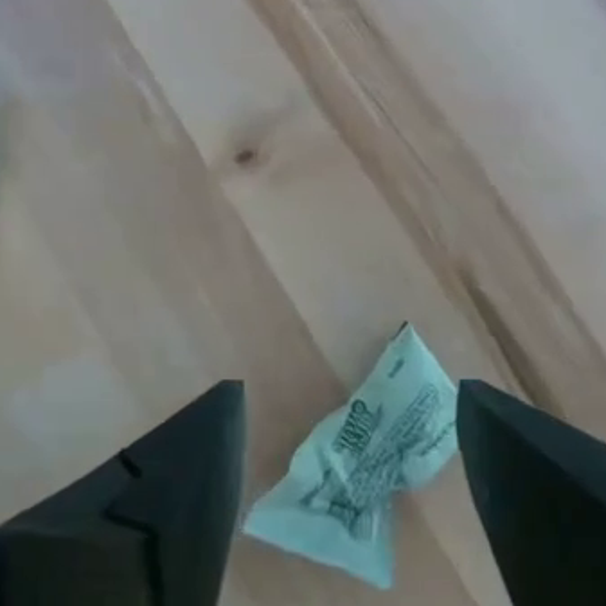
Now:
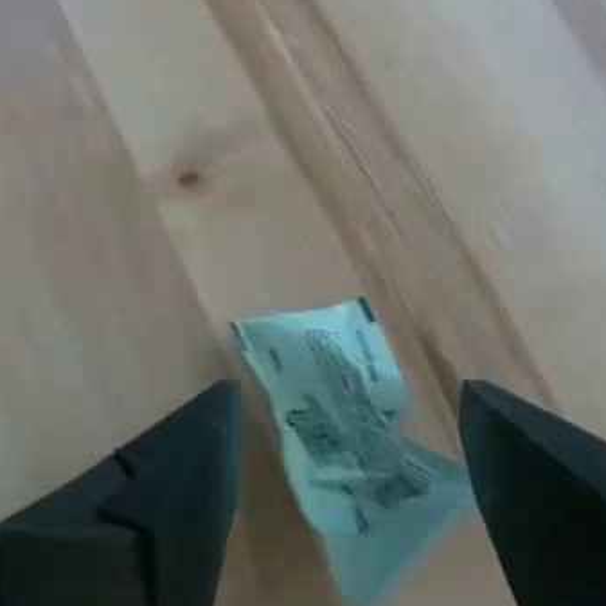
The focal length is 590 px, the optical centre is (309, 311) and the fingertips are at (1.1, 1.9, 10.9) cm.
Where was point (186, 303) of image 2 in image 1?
[258, 269]
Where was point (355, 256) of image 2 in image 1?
[400, 211]
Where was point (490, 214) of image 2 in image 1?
[514, 157]
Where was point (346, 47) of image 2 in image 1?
[371, 17]
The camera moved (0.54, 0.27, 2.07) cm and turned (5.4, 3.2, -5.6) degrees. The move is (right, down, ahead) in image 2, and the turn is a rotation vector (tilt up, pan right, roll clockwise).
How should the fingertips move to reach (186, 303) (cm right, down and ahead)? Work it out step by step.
In image 1: (258, 269)
Lens distortion: small
Corrected for the turn = (258, 269) rotated by (-5.4, -3.2, 5.6) degrees = (226, 318)
Disparity in x = 226 - 186 = 40 px
Pixels from centre = 226 - 309 = -83 px
Depth = (focal length · move right - pixels from centre · move ahead) / disparity = (590 · 0.54 - (-83) · 2.07) / 40 = (318.6 - (-171.81)) / 40 = 490.41 / 40 = 12.3 cm
Right of the camera = (x - centre x) · depth / focal length = (186 - 309) · 12.3 / 590 = -2.6 cm
Down from the camera = (y - centre y) · depth / focal length = (303 - 311) · 12.3 / 590 = -0.2 cm
Offset = (right, down, depth) - fingertips = (-2.6, -0.2, 12.3) - (1.1, 1.9, 10.9) = (-3.7, -2.1, 1.4) cm
If I closed now, would that point be between the fingertips? no
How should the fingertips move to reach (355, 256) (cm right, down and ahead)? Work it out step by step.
In image 1: (400, 211)
Lens distortion: small
Corrected for the turn = (400, 211) rotated by (-5.4, -3.2, 5.6) degrees = (372, 275)
Disparity in y = 275 - 256 = 19 px
Pixels from centre = 275 - 311 = -36 px
Depth = (focal length · move down - pixels from centre · move ahead) / disparity = (590 · 0.27 - (-36) · 2.07) / 19 = (159.3 - (-74.52)) / 19 = 233.82 / 19 = 12.3 cm
Right of the camera = (x - centre x) · depth / focal length = (355 - 309) · 12.3 / 590 = 1.0 cm
Down from the camera = (y - centre y) · depth / focal length = (256 - 311) · 12.3 / 590 = -1.1 cm
Offset = (right, down, depth) - fingertips = (1.0, -1.1, 12.3) - (1.1, 1.9, 10.9) = (-0.1, -3.0, 1.4) cm
If I closed now, would that point be between the fingertips? no
